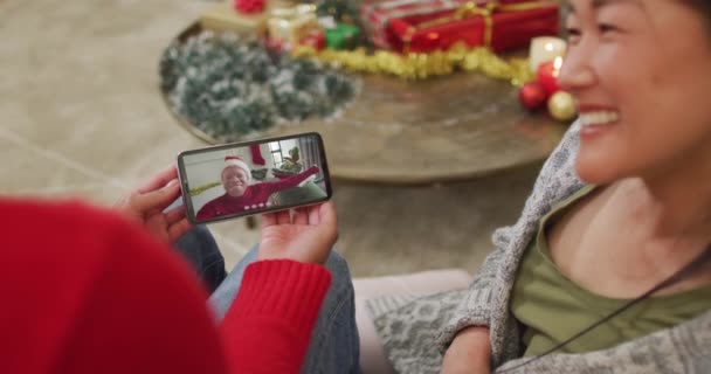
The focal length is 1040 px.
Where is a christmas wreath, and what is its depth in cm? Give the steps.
Location: (247, 85)
Endpoints: (160, 76), (354, 95)
Size in the image = sqrt((354 - 160)^2 + (95 - 76)^2) = 195 px
Real size ≈ 34.5 cm
Distance = focal length * real size / size in the image = 1040 * 34.5 / 195 = 184.0 cm
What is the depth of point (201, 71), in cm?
188.1
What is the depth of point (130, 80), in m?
2.421
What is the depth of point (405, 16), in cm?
192.9
